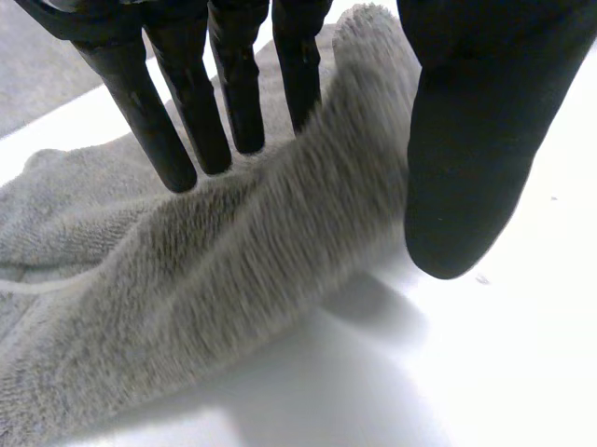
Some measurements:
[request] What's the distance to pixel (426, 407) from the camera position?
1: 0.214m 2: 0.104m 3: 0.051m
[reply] 1
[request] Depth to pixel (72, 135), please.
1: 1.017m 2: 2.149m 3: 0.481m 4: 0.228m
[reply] 3
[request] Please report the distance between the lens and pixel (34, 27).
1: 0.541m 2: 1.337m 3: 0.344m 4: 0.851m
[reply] 1
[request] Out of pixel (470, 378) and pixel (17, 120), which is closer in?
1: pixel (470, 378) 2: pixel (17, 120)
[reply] 1
